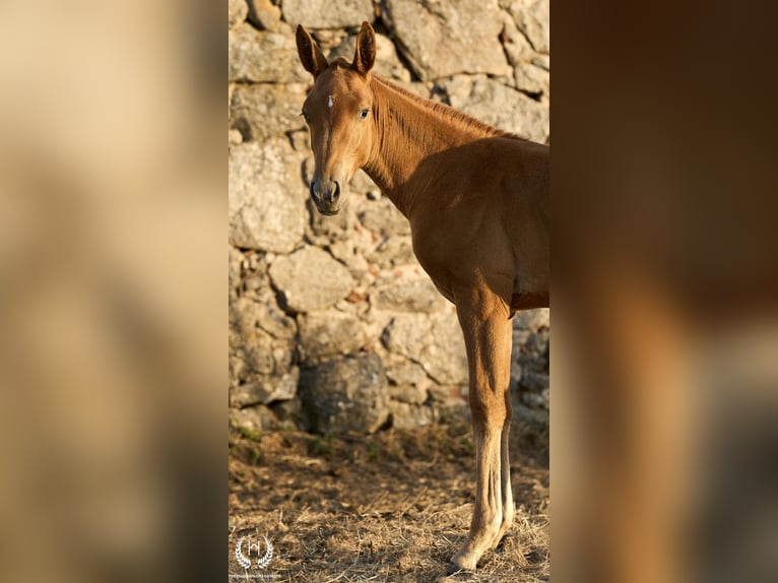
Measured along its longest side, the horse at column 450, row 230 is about 1.4 metres.
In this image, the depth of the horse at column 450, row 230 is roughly 3.3 metres.
